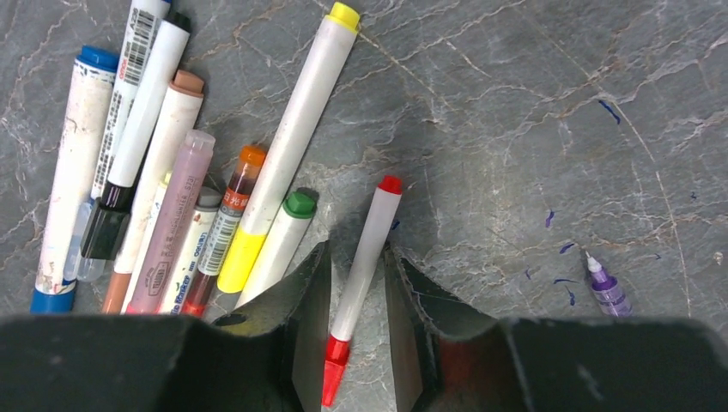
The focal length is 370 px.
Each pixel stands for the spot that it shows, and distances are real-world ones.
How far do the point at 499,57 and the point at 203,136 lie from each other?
0.360 ft

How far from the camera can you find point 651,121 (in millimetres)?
127

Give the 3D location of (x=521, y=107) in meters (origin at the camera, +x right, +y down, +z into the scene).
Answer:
(0.057, -0.036, 0.133)

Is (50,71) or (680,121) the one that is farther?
(50,71)

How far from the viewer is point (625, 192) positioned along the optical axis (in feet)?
0.439

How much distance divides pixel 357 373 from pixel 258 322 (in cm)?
11.3

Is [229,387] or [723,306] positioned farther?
[723,306]

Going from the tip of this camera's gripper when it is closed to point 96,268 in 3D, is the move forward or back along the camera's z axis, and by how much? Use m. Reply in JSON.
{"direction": "forward", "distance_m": 0.021}

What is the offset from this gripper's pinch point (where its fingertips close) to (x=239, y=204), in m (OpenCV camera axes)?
(-0.048, -0.018, 0.001)

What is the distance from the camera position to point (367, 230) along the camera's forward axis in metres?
0.145

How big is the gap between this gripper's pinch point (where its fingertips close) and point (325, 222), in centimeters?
1.8

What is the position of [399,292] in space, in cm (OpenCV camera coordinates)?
(1.0, 2.2, 9.6)

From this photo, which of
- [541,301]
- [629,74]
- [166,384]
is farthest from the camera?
[541,301]

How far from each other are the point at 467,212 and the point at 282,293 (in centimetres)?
8.2

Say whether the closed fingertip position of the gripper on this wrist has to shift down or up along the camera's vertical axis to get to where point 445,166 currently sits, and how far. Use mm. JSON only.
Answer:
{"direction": "up", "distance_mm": 32}

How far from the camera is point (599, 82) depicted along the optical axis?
0.416 feet

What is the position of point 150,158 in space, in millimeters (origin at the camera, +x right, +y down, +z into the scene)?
(-85, -20, 148)

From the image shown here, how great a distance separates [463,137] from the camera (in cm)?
13.8

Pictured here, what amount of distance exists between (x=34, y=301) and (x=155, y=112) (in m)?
0.112

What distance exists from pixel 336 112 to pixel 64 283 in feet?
0.491

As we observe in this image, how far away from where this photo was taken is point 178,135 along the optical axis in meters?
0.147

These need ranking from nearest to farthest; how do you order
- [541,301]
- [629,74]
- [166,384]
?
[166,384] < [629,74] < [541,301]

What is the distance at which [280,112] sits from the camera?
146 millimetres

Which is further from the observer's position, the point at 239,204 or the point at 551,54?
the point at 239,204

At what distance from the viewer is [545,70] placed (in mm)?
129

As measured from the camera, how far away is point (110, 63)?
0.142m

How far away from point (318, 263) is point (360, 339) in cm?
6.7
